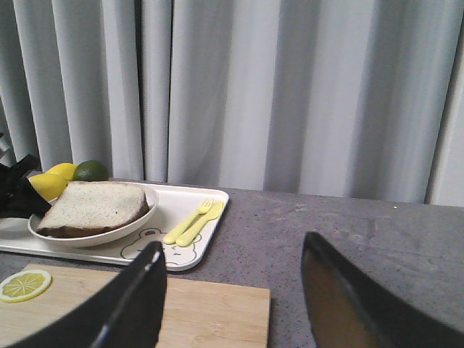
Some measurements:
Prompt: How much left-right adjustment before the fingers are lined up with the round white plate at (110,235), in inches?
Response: 7.1 left

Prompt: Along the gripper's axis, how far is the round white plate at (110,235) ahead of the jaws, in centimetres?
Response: 35.5

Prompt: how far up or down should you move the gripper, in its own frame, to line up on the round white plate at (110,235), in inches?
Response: 8.2 down

